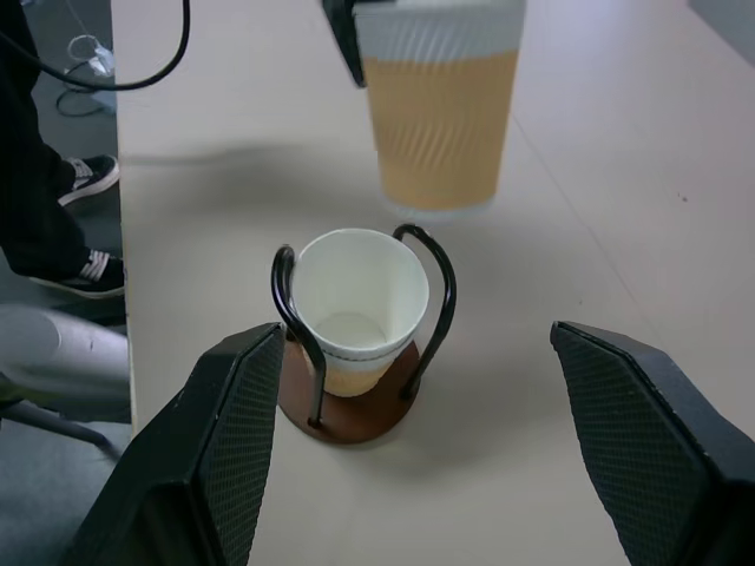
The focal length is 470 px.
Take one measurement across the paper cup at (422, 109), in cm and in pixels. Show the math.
Actual size ≈ 5.7 cm
Opposite edges: (371, 109), (509, 109)
Apparent size = 509 - 371 = 138 px
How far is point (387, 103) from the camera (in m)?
0.188
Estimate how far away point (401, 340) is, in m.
0.232
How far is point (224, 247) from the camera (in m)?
0.371
